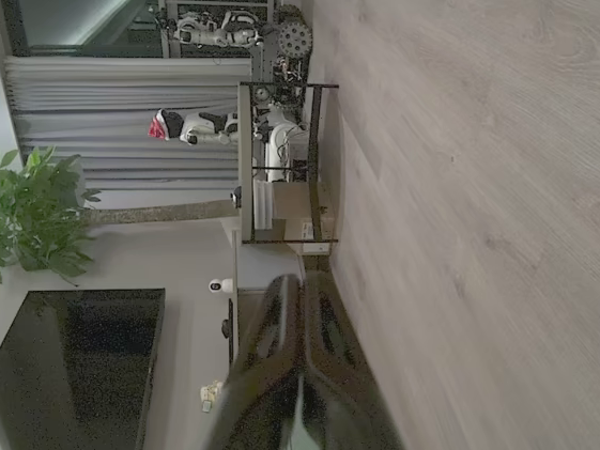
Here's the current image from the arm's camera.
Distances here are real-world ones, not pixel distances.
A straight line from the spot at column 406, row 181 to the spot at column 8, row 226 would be two hundred ninety-nine centimetres long.
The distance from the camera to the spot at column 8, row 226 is three hundred fifty-one centimetres.
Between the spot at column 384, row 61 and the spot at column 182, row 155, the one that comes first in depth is the spot at column 384, row 61.
